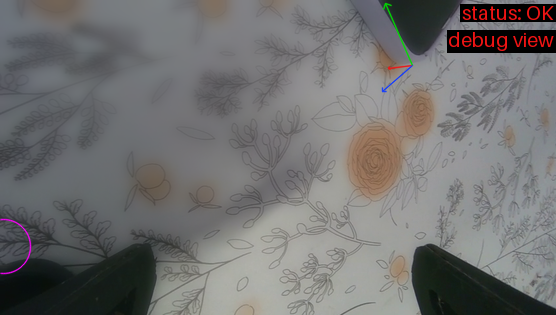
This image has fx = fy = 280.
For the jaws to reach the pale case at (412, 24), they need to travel 61 millimeters to the right, 71 millimeters up and 78 millimeters forward.
